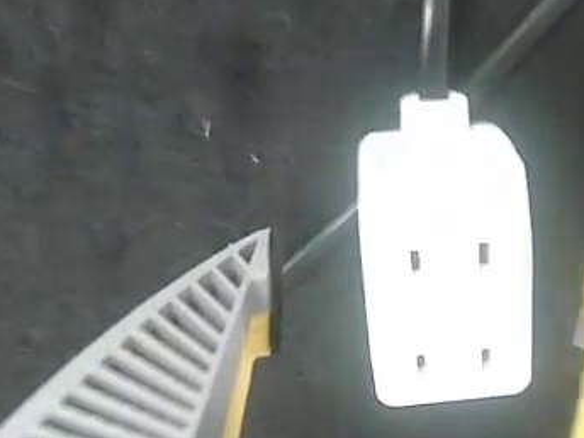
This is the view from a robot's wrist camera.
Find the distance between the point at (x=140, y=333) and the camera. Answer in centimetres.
10.3

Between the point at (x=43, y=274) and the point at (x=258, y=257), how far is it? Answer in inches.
2.5

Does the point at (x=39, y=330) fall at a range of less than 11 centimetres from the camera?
nope

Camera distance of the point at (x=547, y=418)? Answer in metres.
0.162

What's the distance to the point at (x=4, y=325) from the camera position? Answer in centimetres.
17.1

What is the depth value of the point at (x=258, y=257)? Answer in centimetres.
11.8

